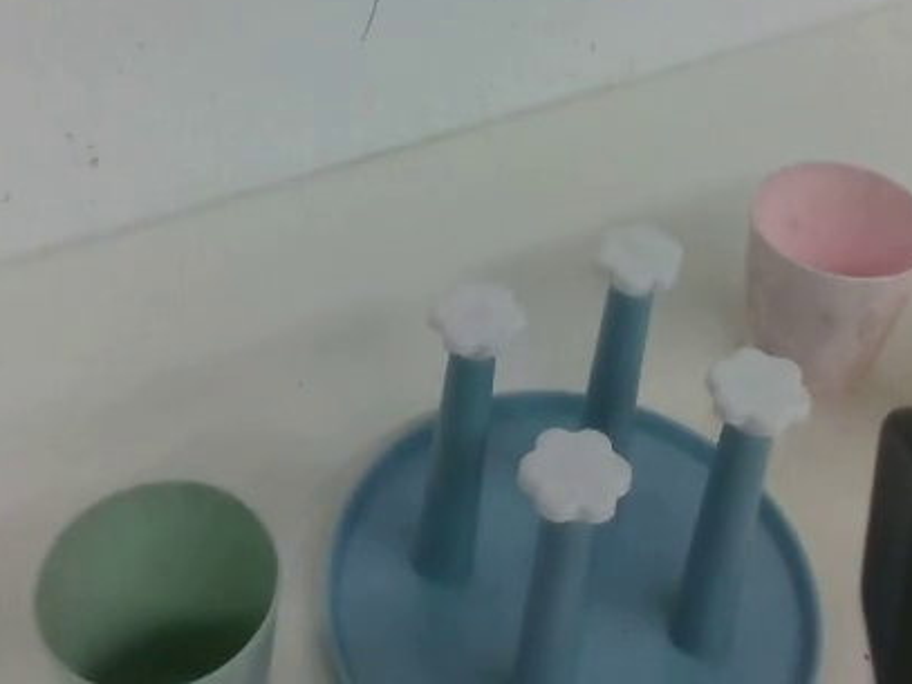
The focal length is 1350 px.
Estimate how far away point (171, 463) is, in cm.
58.7
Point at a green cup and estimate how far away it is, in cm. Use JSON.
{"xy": [155, 593], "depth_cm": 48.6}
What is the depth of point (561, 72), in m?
0.787
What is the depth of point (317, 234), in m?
0.707
